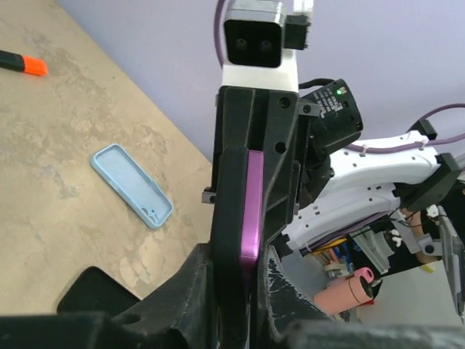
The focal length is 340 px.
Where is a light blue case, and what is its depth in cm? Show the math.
Position in the image: (120, 170)
Edges: (101, 150), (166, 219)
Span in the image = √((166 - 101)² + (219 - 150)²) = 95 px
Actual span ≈ 15.3 cm
Distance from the camera = focal length · actual span / span in the image = 340 · 15.3 / 95 = 54.8 cm
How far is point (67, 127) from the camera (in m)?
0.520
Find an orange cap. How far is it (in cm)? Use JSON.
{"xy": [34, 65], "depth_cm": 50.7}
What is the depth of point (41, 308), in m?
0.364
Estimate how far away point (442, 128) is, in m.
0.759
